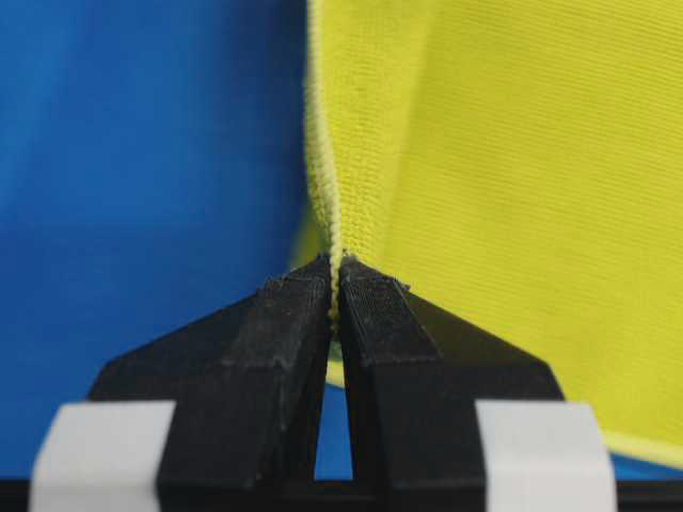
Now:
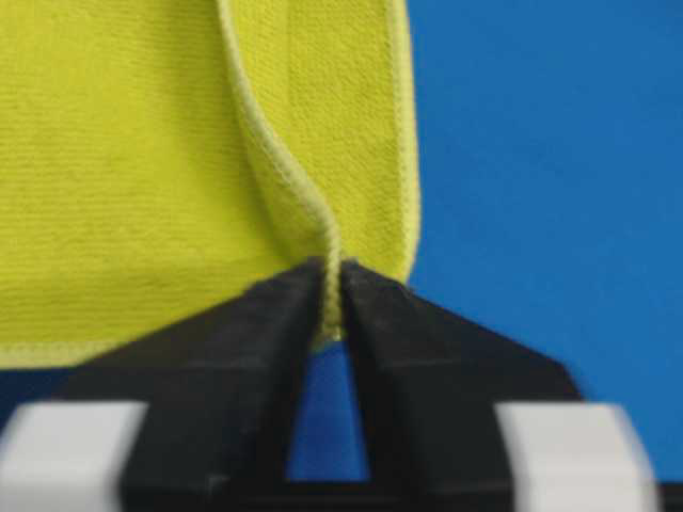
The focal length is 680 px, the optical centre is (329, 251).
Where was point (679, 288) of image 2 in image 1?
out of view
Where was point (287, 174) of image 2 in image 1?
moved
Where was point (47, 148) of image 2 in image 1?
[665, 285]
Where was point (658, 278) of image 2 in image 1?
out of view
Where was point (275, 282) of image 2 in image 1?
on the gripper
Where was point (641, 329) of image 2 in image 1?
out of view
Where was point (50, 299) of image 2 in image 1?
[672, 414]
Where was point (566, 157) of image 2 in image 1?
out of view
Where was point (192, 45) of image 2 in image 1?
out of view
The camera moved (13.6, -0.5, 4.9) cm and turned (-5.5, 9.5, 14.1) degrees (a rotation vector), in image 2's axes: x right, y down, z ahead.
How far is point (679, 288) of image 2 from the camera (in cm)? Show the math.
In image 1: out of view, so can't triangulate
Depth ~ 20.4 cm
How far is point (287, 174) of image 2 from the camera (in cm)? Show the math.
In image 1: it moved, so can't triangulate
Depth ~ 17.6 cm
